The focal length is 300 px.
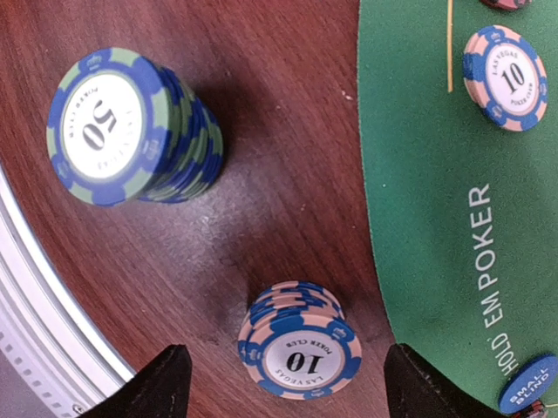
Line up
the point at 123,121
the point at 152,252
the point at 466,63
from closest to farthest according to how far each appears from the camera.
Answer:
the point at 123,121 < the point at 466,63 < the point at 152,252

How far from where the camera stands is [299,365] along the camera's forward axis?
9.0 cm

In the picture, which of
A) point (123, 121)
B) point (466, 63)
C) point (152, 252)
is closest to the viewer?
point (123, 121)

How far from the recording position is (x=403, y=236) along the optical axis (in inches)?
4.12

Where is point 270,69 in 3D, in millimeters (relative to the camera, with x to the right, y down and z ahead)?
(-5, -49, 97)

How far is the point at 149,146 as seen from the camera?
0.198ft

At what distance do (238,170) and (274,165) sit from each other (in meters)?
0.013

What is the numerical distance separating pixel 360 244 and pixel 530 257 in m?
0.087

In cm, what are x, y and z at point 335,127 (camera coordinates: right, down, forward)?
(1.8, -2.8, 10.0)

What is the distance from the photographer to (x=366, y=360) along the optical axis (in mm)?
119

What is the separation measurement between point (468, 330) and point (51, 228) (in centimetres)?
20.8

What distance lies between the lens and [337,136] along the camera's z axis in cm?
10.1

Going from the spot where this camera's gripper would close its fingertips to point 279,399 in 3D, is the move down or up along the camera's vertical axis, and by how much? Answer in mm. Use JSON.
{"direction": "down", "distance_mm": 42}

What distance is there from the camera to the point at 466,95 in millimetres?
92

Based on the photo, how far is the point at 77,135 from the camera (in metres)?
0.060

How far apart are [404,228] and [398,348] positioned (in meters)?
0.044

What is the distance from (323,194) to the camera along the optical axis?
0.346 feet

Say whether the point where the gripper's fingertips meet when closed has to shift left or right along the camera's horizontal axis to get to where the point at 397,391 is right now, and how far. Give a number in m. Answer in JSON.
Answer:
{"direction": "right", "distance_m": 0.035}

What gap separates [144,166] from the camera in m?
0.061

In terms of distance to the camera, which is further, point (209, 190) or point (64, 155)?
point (209, 190)

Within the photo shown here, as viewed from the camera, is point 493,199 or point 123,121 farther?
point 493,199

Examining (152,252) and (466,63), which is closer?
(466,63)

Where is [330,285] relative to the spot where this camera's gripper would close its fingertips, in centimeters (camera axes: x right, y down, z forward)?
(1.7, -2.4, 2.0)

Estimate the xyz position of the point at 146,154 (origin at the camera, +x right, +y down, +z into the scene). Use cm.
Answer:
(-3.1, -1.2, 6.1)

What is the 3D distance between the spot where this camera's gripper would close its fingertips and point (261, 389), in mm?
50

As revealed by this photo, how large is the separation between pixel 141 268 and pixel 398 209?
10.7 centimetres

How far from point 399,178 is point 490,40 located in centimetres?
6.5
